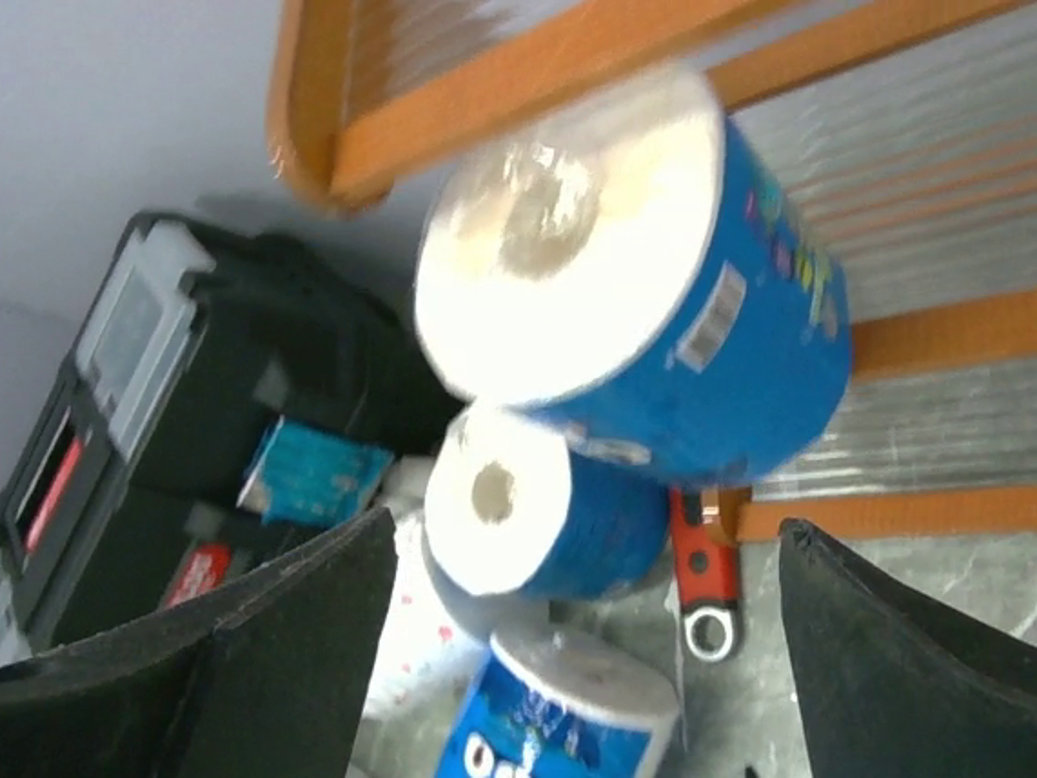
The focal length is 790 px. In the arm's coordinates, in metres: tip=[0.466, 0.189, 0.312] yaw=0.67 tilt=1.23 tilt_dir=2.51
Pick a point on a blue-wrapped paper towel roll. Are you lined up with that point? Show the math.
Blue-wrapped paper towel roll: pixel (562, 731)
Spot straight below the gripper: (971, 603)
Gap right in the picture: about -0.170 m
Gap up in the picture: about -0.060 m
Picture right, in the arm's axes = (cos(yaw), sin(yaw)) = (cos(0.67), sin(0.67)) = (0.784, 0.621)
Picture up, in the arm's axes = (-sin(yaw), cos(yaw)) = (-0.621, 0.784)
Move = gap right * picture right + gap up * picture up = -0.170 * (0.784, 0.621) + (-0.060) * (-0.621, 0.784) = (-0.096, -0.153) m
New position = tip + move = (0.466, 0.189) + (-0.096, -0.153) = (0.370, 0.036) m
Length of the move = sqrt((-0.096)^2 + (-0.153)^2) = 0.181 m
Lined up (within 0.02 m)? 0.181 >= 0.02, so no
